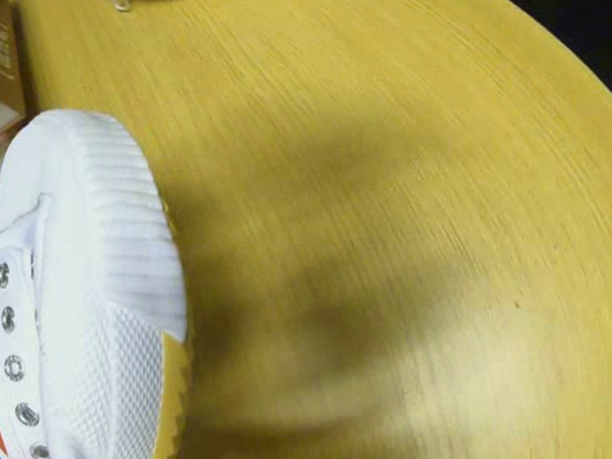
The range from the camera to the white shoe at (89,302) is 8.4 cm.
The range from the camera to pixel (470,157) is 22.6 cm.
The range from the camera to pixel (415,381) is 19.4 cm.
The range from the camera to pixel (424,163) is 23.0 cm.
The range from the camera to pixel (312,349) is 20.8 cm.
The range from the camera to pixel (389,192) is 22.8 cm.
